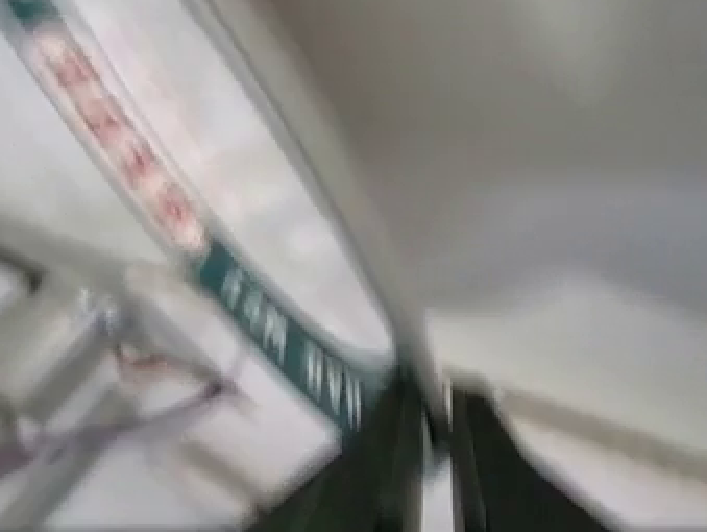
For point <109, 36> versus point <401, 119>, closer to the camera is point <401, 119>.
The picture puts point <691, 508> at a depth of 23.2 cm.
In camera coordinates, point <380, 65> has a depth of 15.9 cm.
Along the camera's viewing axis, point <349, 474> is 9.6 cm out.
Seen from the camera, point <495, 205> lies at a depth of 17.2 cm.
